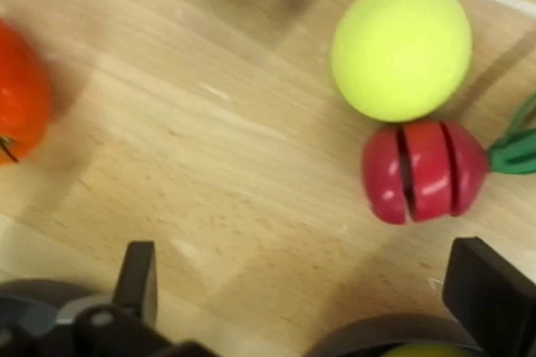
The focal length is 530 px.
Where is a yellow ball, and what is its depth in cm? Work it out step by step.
Pixel: (404, 36)
Endpoints: (331, 53), (470, 53)
Span in pixels = 470 − 331 = 139 px
True span ≈ 5.9 cm
Depth = focal length × true span ÷ span in pixels = 530 × 5.9 ÷ 139 = 22.5 cm
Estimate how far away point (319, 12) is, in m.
0.279
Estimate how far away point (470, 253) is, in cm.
14.8
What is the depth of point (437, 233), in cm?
30.1
